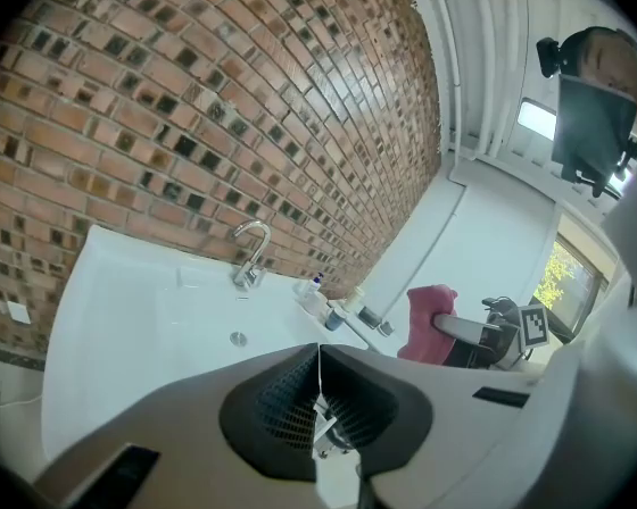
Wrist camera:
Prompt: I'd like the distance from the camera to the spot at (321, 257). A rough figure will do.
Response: 40 in

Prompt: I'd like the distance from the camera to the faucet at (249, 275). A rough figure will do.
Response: 24 in

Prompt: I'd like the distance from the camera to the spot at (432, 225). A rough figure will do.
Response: 61 in

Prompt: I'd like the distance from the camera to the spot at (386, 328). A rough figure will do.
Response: 50 in

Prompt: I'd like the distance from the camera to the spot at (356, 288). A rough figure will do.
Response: 47 in

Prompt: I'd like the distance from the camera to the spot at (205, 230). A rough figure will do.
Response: 20 in

